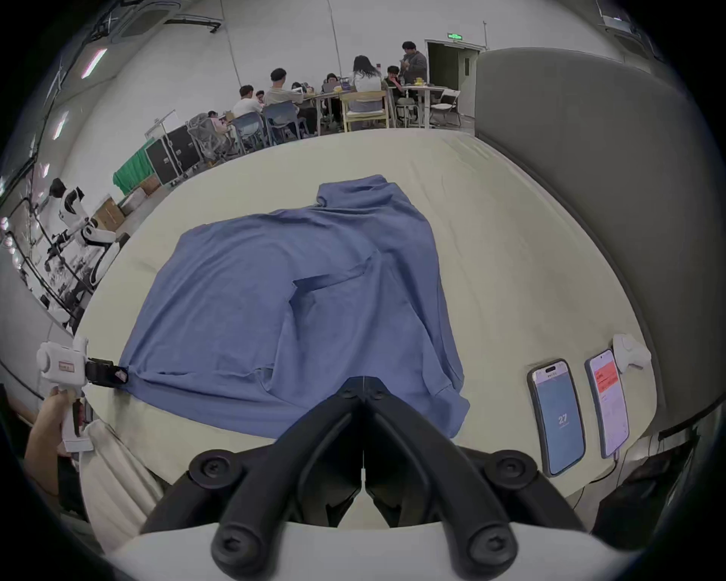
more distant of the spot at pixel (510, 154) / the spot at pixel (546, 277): spot at pixel (510, 154)
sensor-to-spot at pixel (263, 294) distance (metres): 0.34
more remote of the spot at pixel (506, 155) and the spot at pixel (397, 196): spot at pixel (506, 155)
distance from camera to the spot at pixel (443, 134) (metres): 0.86
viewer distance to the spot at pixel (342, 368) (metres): 0.25
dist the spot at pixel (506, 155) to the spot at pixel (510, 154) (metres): 0.04
